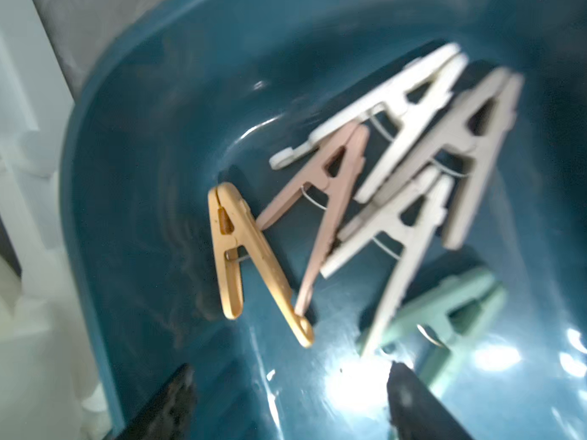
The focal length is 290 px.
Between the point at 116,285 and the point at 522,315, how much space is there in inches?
5.81

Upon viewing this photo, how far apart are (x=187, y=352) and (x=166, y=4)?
0.114 metres

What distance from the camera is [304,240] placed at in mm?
131

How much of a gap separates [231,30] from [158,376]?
113 millimetres

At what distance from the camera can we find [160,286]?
4.49 inches

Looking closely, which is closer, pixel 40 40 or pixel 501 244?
pixel 501 244

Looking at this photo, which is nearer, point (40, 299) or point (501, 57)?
point (501, 57)

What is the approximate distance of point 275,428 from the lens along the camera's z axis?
14.5 cm

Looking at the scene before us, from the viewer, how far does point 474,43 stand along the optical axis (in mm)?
102

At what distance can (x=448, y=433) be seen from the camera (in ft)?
0.222

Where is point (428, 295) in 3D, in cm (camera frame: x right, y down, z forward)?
(5.5, 2.9, 11.8)

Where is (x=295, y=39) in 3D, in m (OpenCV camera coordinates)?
(0.001, -0.057, 0.096)

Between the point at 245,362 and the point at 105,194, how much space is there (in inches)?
3.85

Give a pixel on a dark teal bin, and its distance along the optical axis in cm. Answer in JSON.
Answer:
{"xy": [129, 146], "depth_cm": 9.9}

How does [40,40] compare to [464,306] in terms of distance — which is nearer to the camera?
[464,306]

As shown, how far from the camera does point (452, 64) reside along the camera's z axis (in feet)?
0.326

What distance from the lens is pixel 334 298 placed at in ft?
0.428

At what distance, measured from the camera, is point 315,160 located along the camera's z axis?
0.115 metres
